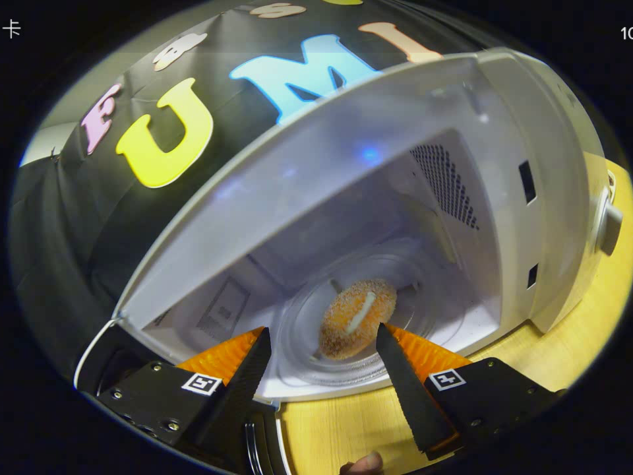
> Which is more close to camera, the surface at <459, 311> or the surface at <275, 100>?
the surface at <459, 311>
> Is the distance from the camera to the surface at <144, 230> smaller than the distance from the camera to the surface at <452, 173>? Write 1 for yes and 0 for no.
0
> What is the distance between the camera and the surface at <269, 114>?
roughly 387 millimeters
> Along the viewing direction, how far away is the surface at <169, 183>?
roughly 419 millimeters
> Estimate the camera's range to the surface at <260, 86>.
roughly 360 millimeters
> How far is the surface at <169, 183> away from the surface at <260, 86>?
roughly 346 millimeters
